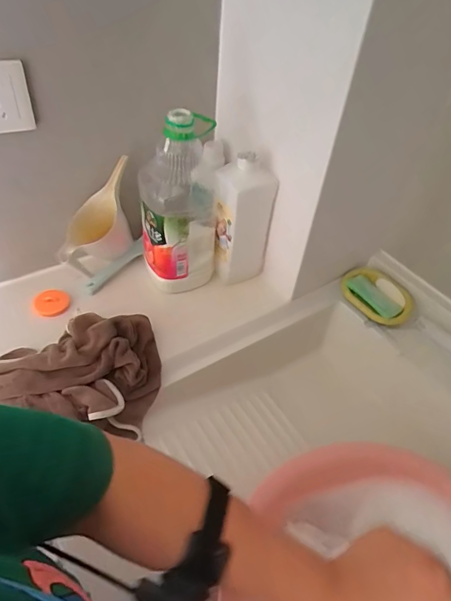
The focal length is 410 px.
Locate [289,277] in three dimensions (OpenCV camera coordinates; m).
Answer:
(0.110, -0.040, 0.695)

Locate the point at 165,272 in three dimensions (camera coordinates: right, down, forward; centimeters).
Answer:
(-10.0, -4.6, 67.3)

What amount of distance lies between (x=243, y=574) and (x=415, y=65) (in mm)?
601

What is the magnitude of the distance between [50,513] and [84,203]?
51.7cm

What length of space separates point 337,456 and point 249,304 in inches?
11.51

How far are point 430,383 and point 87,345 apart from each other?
54.3 cm

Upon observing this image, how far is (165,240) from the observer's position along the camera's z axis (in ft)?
2.05

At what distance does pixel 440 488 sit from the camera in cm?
49.5

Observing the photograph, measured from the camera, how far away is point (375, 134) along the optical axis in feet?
1.82

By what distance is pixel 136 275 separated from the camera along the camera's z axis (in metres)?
0.70

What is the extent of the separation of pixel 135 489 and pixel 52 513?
7.0 cm

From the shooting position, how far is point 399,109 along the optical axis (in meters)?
0.55

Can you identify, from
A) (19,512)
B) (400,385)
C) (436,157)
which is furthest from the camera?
(400,385)

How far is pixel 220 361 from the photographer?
653mm

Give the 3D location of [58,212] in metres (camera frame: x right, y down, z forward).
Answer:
(-0.286, -0.151, 0.694)

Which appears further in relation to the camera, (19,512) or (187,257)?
(187,257)

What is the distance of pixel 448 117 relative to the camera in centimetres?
59.7

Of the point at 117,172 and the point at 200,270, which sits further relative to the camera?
the point at 200,270

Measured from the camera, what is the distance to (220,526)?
330 mm

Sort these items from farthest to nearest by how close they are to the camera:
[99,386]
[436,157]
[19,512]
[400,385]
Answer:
1. [400,385]
2. [436,157]
3. [99,386]
4. [19,512]

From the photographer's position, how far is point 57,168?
0.61 m

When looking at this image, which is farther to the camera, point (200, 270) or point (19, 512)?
point (200, 270)

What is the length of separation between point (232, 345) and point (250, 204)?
227 millimetres
